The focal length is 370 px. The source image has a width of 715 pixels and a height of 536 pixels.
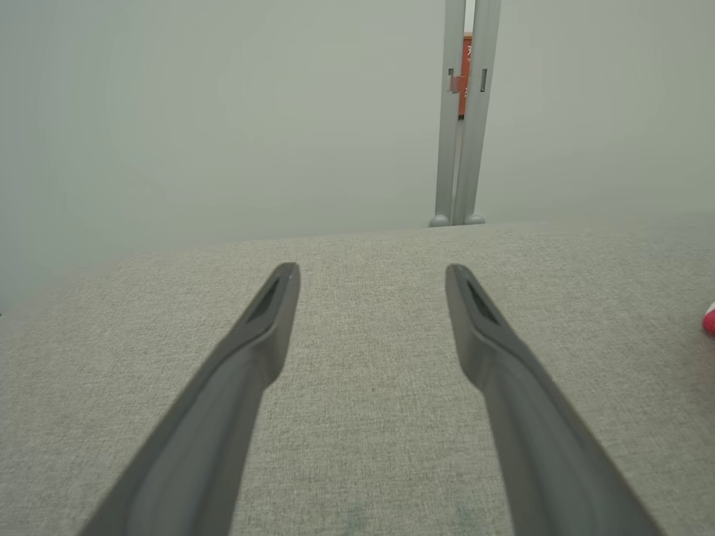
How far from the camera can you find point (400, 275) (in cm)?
31.8

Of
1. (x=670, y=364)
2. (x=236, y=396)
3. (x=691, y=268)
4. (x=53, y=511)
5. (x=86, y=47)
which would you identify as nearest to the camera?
(x=236, y=396)

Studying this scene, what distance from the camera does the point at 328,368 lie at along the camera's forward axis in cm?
23.4

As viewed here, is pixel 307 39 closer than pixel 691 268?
No

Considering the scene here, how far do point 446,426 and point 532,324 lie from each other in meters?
0.106

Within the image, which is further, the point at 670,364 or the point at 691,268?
the point at 691,268

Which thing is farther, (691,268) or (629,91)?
(629,91)

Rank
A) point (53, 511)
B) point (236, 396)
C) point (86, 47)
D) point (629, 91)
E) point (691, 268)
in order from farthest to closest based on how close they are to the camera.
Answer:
point (629, 91) > point (86, 47) > point (691, 268) > point (53, 511) > point (236, 396)

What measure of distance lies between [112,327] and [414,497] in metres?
0.257

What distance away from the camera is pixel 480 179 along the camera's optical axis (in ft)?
2.209

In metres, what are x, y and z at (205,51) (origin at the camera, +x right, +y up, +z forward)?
(-0.234, 0.335, 0.546)

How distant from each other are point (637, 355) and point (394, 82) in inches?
20.49

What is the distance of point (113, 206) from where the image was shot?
0.674 metres

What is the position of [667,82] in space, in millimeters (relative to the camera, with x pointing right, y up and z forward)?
(528, 316, 582)

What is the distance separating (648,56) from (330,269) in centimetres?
65.1

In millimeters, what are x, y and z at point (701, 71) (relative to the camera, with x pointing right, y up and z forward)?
(585, 334, 574)

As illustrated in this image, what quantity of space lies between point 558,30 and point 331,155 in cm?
41.1

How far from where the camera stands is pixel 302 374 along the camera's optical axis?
23.2 cm

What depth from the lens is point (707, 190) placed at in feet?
2.286

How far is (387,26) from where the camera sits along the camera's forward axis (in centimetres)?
53.9

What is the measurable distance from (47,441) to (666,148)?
0.929m

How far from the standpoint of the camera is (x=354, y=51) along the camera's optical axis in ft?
1.826

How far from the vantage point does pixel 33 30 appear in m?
0.514
